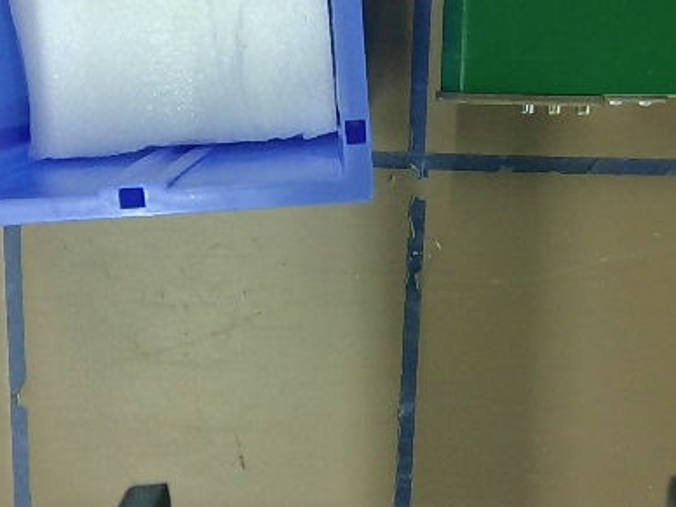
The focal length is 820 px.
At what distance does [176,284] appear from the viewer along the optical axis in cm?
49.8

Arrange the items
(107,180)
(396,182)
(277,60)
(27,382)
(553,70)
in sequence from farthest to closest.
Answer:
(27,382) → (396,182) → (277,60) → (553,70) → (107,180)

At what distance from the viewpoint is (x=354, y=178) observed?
13.15 inches

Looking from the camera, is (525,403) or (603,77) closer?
(603,77)

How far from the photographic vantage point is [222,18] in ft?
1.363

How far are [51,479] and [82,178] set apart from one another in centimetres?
23.6

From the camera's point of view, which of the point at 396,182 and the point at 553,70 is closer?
the point at 553,70

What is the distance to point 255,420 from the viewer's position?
1.704 feet

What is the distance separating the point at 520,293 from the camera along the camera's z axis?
1.637 feet

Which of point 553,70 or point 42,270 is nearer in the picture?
point 553,70

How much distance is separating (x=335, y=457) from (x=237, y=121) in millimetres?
227

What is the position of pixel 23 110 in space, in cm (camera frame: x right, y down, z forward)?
(-17.3, -7.9, 44.9)

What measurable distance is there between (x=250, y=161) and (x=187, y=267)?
116 mm

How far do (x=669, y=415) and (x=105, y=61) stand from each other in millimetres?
402

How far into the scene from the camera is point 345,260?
19.45 inches

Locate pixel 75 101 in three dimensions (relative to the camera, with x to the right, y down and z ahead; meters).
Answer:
(-0.138, -0.080, 0.428)

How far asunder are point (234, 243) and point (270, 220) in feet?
0.086

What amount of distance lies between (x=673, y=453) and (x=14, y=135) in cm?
44.4

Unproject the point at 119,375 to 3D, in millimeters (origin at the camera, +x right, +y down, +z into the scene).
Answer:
(-135, 75, 512)

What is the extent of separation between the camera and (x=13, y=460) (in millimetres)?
527

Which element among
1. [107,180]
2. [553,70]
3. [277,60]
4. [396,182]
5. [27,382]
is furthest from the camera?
[27,382]

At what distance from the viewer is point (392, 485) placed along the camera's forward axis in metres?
0.530

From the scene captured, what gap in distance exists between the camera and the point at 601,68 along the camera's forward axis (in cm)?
39.2
